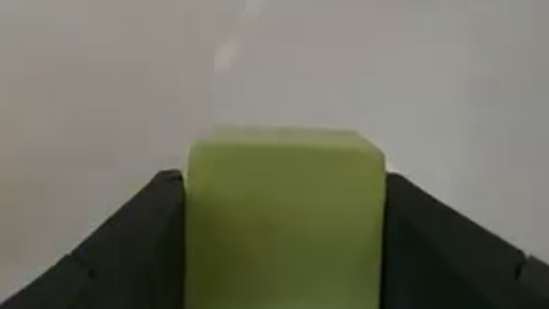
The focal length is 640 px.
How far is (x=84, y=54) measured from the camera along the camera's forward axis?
10.43 inches

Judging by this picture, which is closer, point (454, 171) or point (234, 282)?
point (234, 282)

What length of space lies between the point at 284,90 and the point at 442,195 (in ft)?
0.25

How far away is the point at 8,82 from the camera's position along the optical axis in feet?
0.86

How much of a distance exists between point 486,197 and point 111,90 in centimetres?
15.8

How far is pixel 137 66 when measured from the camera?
0.871 feet

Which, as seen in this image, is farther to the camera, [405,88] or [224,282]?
[405,88]

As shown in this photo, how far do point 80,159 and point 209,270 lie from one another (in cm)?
16.8

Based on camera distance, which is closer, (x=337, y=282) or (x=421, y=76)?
(x=337, y=282)

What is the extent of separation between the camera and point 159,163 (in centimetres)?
26.0

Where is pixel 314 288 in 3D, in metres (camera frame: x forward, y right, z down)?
(0.107, 0.006, 0.021)

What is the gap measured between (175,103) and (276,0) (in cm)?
6.2

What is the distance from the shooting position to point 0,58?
10.33 inches

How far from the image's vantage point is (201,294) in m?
0.11

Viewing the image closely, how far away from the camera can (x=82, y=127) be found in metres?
0.26

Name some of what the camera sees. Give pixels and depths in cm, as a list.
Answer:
- light green block (282, 230): 10.6 cm

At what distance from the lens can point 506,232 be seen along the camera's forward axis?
0.869ft

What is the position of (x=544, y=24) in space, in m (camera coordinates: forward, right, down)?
(0.278, 0.114, -0.056)
